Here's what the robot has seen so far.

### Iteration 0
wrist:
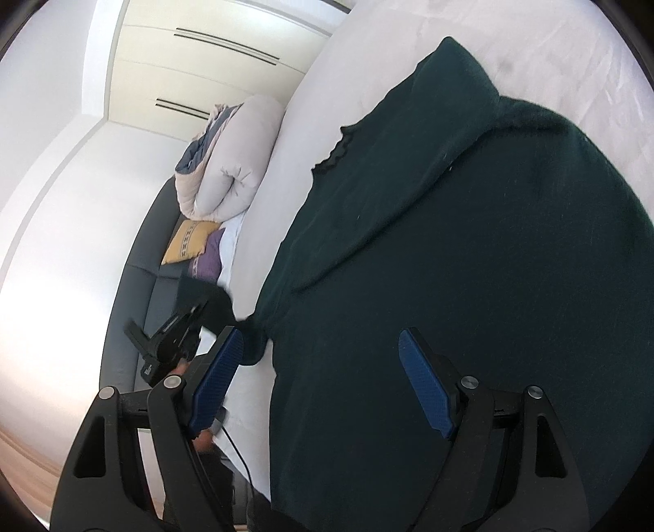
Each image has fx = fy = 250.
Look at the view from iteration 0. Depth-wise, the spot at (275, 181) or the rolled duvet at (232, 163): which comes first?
the spot at (275, 181)

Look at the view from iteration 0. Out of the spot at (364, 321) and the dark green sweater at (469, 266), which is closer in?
the dark green sweater at (469, 266)


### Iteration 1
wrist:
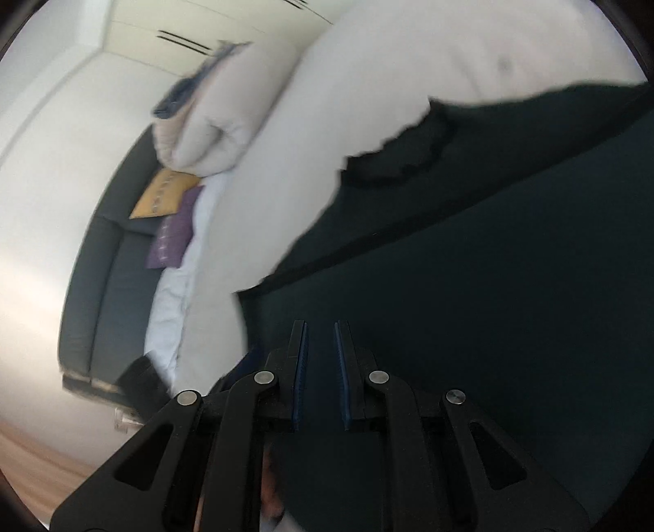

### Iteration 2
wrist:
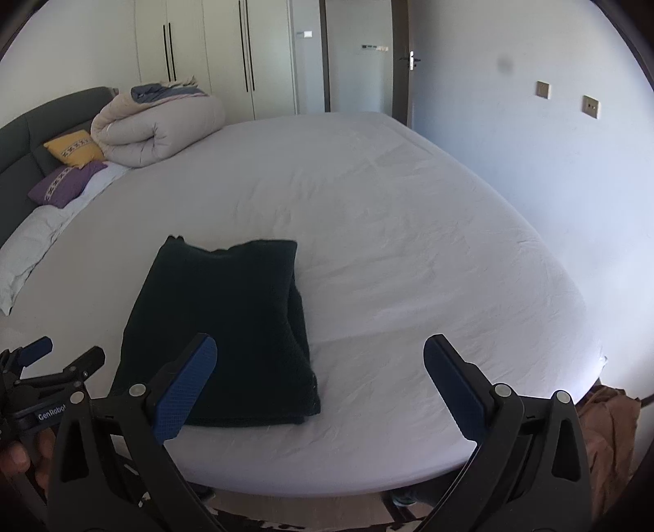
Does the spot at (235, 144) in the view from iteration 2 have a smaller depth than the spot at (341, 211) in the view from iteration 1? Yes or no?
no

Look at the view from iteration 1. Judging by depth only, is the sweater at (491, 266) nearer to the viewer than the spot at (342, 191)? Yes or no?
yes

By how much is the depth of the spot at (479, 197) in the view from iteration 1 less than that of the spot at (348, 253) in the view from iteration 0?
0.191 metres

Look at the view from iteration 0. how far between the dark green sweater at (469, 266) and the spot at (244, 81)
2.539 metres

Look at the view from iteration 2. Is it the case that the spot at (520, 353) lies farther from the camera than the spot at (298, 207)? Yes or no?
no

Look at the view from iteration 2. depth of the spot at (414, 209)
0.450 metres

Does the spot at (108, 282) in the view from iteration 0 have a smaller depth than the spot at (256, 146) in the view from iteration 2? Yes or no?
no

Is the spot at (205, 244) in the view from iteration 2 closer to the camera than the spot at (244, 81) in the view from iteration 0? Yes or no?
yes

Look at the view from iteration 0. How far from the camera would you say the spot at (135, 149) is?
2.007 metres

